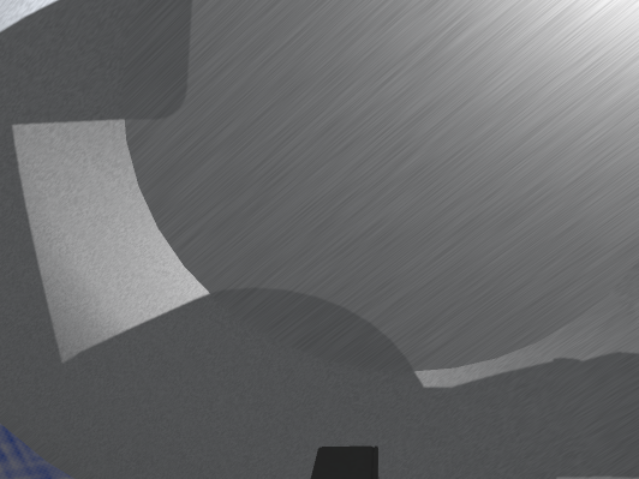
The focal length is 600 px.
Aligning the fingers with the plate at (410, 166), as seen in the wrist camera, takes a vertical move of 4.2 cm up.
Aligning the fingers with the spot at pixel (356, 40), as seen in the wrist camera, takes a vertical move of 6.8 cm up.
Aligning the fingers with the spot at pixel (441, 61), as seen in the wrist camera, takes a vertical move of 6.3 cm up.
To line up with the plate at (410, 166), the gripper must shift left.
